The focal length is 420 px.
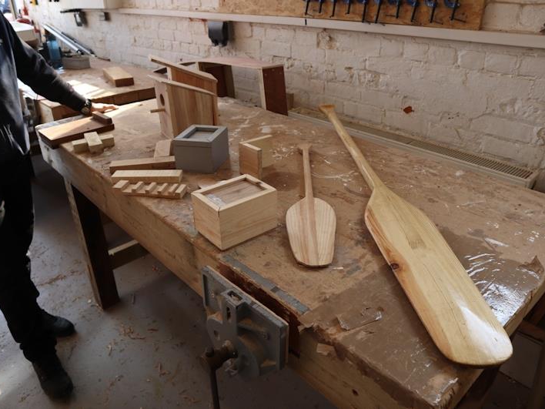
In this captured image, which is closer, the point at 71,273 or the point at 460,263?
the point at 460,263

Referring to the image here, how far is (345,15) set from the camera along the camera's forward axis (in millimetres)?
2049

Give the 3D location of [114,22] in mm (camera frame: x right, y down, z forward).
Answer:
(-1400, -1607, 3710)

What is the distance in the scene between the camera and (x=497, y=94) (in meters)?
1.71

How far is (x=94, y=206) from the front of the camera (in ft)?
6.24

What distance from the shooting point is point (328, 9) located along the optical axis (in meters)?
2.11

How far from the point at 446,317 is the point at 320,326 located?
0.71 ft

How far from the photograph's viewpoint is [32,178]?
3.53 m

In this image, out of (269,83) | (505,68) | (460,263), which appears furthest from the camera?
(269,83)

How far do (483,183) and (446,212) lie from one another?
0.24m

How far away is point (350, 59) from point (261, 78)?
46 cm

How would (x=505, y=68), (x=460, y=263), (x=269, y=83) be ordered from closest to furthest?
(x=460, y=263), (x=505, y=68), (x=269, y=83)

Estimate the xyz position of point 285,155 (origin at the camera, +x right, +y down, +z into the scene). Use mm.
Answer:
(44, -174, 1493)

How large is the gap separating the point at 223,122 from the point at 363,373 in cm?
135

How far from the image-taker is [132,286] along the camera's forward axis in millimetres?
2325

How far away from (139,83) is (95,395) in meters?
1.91

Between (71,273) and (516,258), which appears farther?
(71,273)

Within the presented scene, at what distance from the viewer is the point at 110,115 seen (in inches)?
76.8

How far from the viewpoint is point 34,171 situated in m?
3.63

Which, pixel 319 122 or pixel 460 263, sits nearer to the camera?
pixel 460 263

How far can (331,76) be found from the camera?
2269mm

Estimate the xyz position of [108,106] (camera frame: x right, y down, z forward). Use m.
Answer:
(-0.79, -0.47, 2.01)

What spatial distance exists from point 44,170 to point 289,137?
2958 millimetres
